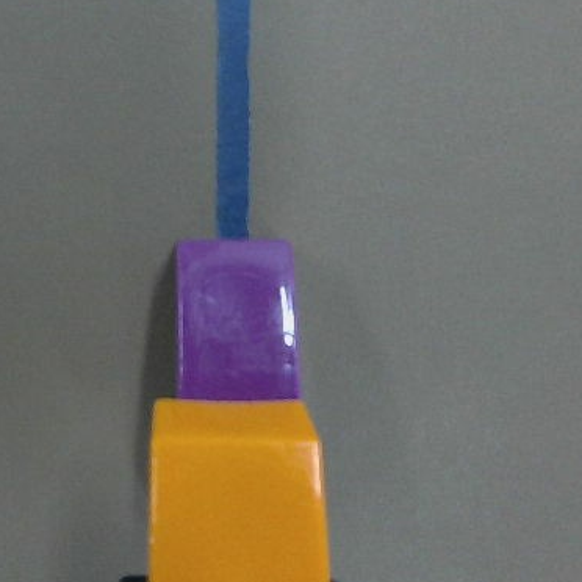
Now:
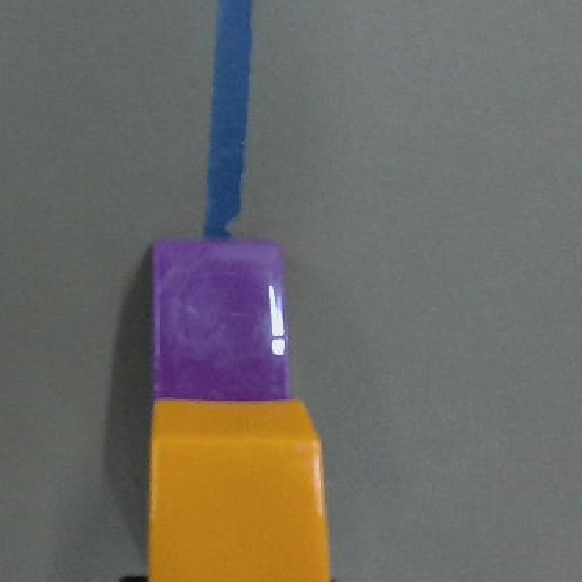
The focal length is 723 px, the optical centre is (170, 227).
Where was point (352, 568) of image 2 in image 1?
[371, 564]
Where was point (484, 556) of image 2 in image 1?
[492, 546]
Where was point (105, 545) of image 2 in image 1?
[143, 552]
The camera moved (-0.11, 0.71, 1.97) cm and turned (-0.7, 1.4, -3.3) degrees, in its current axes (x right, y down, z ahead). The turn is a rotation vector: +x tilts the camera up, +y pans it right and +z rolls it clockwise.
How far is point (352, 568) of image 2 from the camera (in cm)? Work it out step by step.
Match in image 1: (371, 564)
Lens distortion: small
Corrected for the turn = (371, 564) rotated by (0.7, -1.4, 3.3) degrees = (332, 562)
Shift in x = 332 - 352 = -20 px
Pixels from centre = 332 - 170 = 162 px
Depth = (focal length * move right - pixels from centre * move ahead) / shift = (723 * (-0.11) - 162 * 1.97) / (-20) = (-79.53 - 319.14) / (-20) = -398.67 / (-20) = 19.9 cm
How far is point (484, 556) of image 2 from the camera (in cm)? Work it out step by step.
Match in image 1: (492, 546)
Lens distortion: small
Corrected for the turn = (492, 546) rotated by (0.7, -1.4, 3.3) degrees = (451, 550)
Shift in x = 451 - 484 = -33 px
Pixels from centre = 451 - 170 = 281 px
Depth = (focal length * move right - pixels from centre * move ahead) / shift = (723 * (-0.11) - 281 * 1.97) / (-33) = (-79.53 - 553.57) / (-33) = -633.1 / (-33) = 19.2 cm
